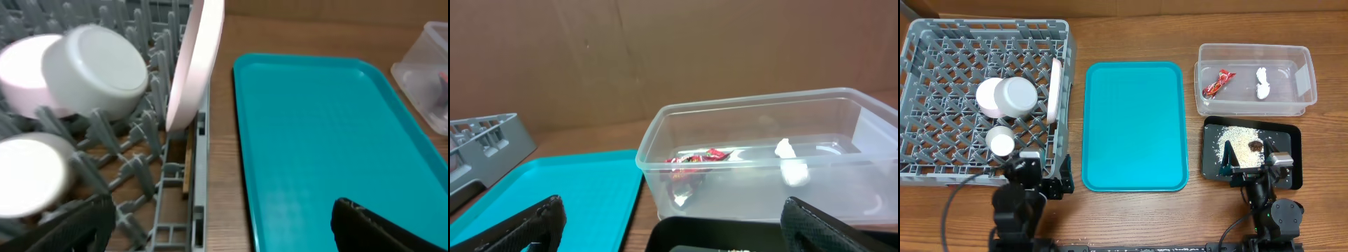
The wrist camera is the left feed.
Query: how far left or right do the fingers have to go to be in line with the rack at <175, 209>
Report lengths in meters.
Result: 0.056m left.
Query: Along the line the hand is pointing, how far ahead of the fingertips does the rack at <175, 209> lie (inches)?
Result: Approx. 4.8in.
